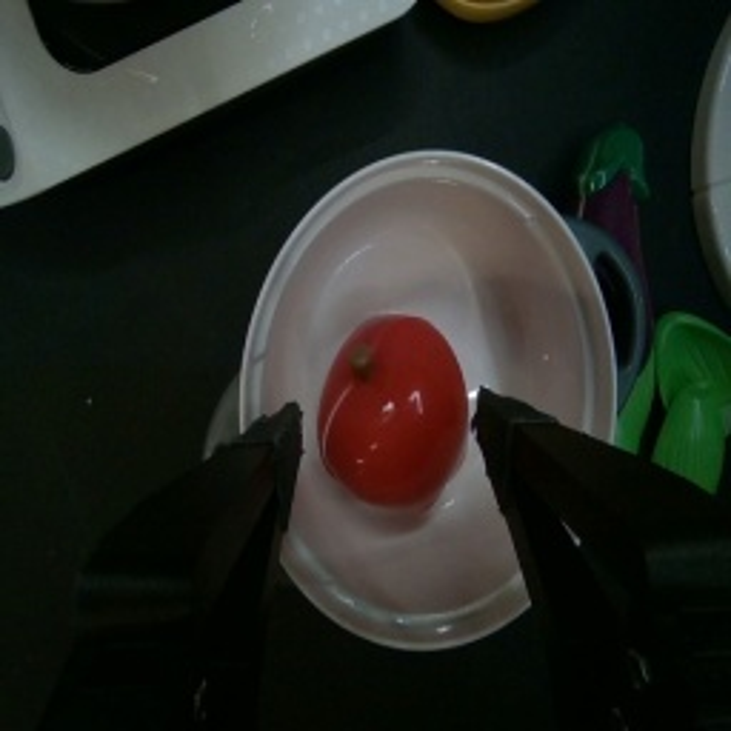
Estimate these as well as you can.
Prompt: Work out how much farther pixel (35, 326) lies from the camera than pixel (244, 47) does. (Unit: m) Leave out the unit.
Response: 0.041

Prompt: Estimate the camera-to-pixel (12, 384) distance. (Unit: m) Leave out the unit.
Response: 0.172

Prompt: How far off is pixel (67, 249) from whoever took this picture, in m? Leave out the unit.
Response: 0.171

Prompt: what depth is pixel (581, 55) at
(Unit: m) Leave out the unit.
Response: 0.182

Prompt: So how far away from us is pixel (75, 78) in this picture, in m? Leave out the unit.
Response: 0.127

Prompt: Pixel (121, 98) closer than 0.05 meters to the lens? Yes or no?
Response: No.

